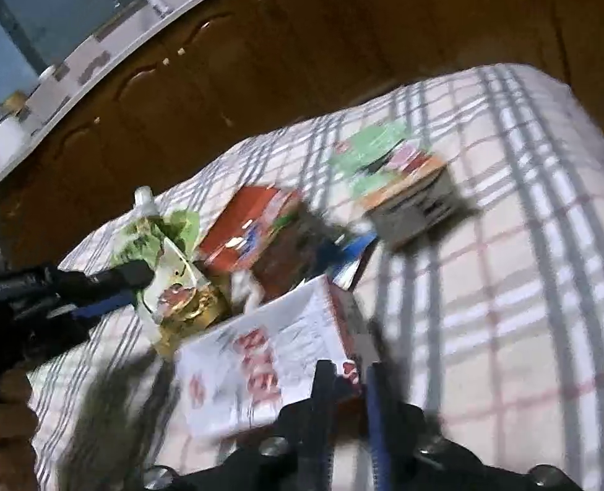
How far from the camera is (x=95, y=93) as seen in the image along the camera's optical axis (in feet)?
4.032

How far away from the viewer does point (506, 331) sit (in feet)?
0.420

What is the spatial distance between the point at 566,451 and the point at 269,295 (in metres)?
0.157

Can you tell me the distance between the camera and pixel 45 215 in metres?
1.309

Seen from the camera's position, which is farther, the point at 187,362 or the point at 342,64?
the point at 342,64

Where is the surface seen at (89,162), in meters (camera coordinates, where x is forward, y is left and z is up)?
(1.348, 0.866, 0.344)

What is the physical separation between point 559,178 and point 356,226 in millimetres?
121

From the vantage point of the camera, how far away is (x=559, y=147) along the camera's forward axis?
160mm

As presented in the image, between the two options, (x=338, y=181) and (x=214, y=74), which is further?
(x=214, y=74)

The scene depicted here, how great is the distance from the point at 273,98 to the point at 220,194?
1169 mm

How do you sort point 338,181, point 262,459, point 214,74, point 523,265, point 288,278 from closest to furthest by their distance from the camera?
point 262,459, point 523,265, point 288,278, point 338,181, point 214,74

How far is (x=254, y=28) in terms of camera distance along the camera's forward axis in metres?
1.263

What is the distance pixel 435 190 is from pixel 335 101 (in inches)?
56.19

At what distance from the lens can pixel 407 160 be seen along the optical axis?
0.190 metres

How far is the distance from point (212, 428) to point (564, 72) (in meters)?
0.859

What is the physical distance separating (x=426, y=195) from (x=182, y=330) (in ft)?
0.491

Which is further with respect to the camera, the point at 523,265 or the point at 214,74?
the point at 214,74

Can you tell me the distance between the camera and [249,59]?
1320 mm

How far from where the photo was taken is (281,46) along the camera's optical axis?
1.318m

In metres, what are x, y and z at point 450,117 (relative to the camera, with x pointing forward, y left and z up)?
(0.241, -0.101, 0.091)

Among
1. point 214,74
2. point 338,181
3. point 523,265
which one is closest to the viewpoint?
point 523,265

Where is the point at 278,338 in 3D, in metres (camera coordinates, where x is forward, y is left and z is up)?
(0.153, 0.010, -0.038)

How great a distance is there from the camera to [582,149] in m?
0.155
